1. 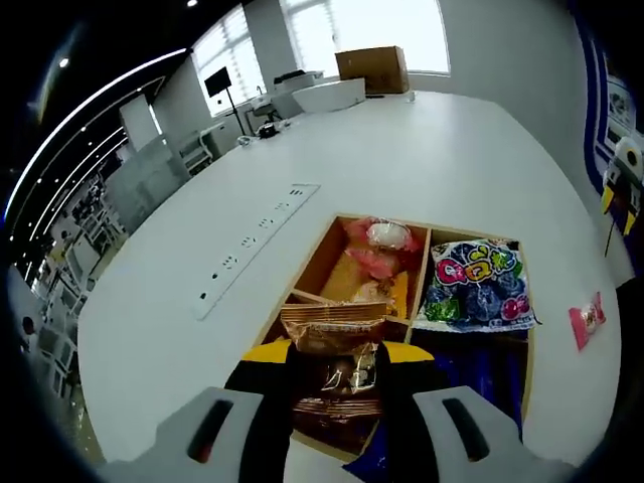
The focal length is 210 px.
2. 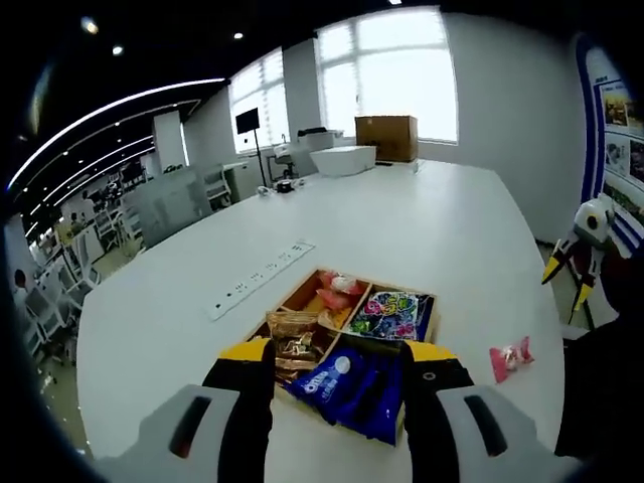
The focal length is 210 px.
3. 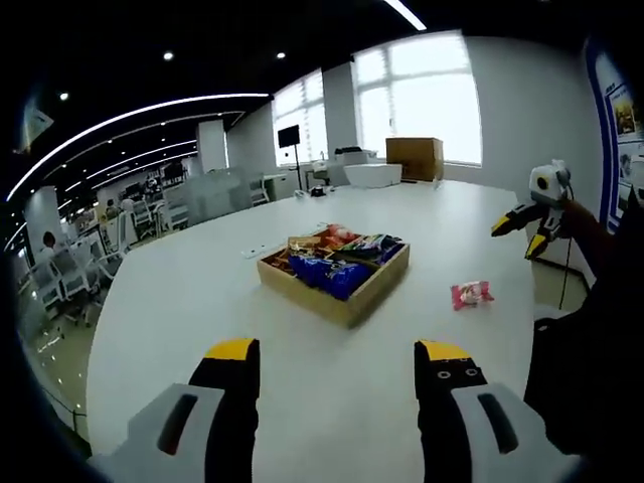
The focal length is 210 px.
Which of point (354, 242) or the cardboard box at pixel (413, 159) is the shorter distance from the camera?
Point (354, 242), it seems.
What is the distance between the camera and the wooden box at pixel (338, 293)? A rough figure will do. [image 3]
Close to 25 cm.
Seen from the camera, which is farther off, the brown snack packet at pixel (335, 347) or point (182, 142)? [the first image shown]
Point (182, 142) sits farther back.
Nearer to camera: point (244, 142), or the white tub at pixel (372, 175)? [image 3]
Looks like the white tub at pixel (372, 175).
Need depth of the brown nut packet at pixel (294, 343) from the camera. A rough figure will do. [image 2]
I'd estimate 21 cm.
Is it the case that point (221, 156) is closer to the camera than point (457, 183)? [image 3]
nope
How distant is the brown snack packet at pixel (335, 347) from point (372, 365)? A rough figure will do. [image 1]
Just about 2 cm.
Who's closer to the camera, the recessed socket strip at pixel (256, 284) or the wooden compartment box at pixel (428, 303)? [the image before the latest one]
The wooden compartment box is the nearer one.
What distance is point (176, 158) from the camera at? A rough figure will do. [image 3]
477 cm from the camera.
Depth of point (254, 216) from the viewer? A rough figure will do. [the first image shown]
34 cm, roughly.
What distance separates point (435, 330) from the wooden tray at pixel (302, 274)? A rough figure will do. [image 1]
11 cm or so.
